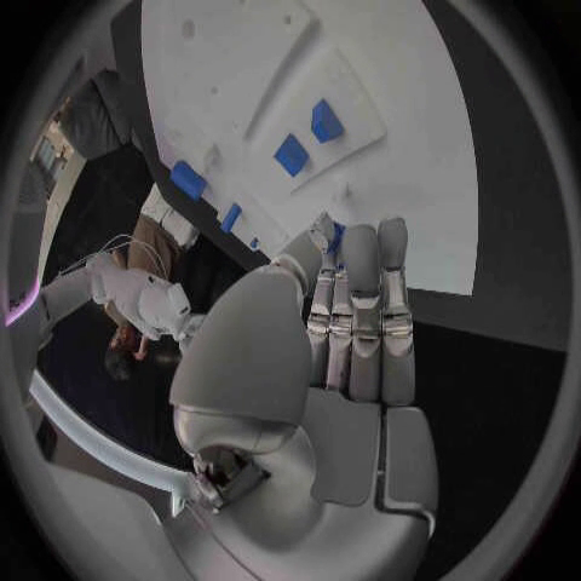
Say the depth of the surface at (355, 134). Report lengths in m. Number only. Answer: 0.080
Say the depth of the surface at (246, 178). Report lengths in m. Number only. Answer: 0.185
Say the depth of the surface at (383, 125). Report lengths in m. Number only. Answer: 0.073
